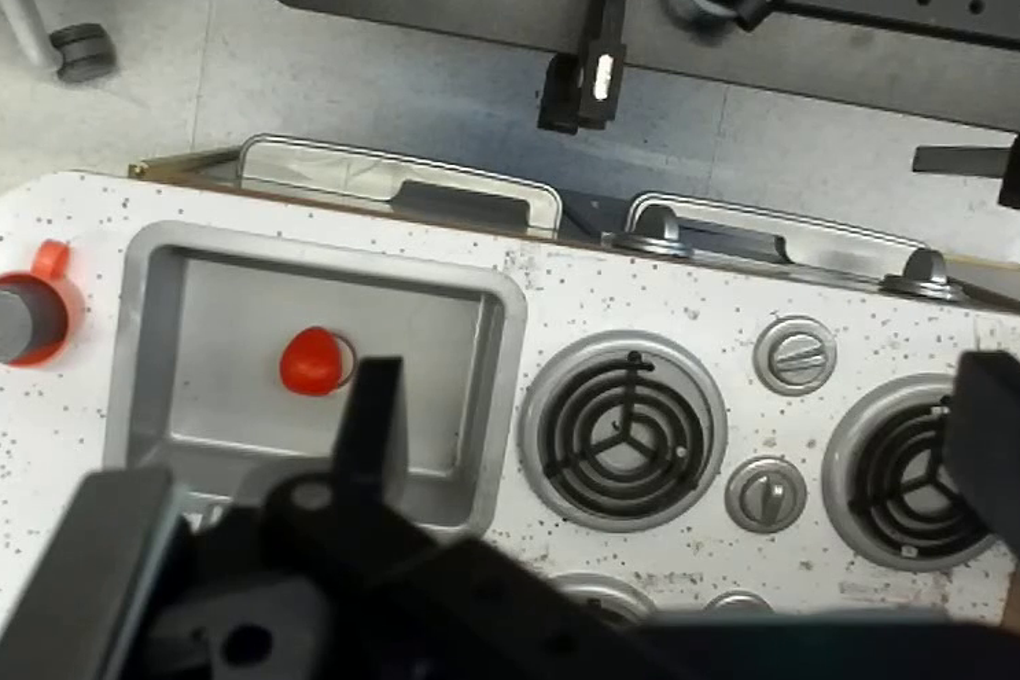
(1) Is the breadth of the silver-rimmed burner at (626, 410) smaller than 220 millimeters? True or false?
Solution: True
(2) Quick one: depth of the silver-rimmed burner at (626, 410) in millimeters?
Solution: ~650 millimeters
